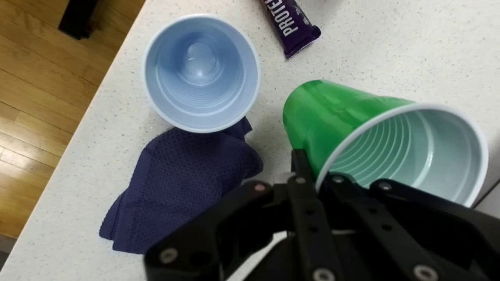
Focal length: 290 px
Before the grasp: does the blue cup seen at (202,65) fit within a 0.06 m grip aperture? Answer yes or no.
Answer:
No.
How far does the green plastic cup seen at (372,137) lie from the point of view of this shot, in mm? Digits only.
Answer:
204
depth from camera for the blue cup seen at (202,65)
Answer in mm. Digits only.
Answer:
325
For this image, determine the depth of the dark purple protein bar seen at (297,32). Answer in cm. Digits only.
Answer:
31.9
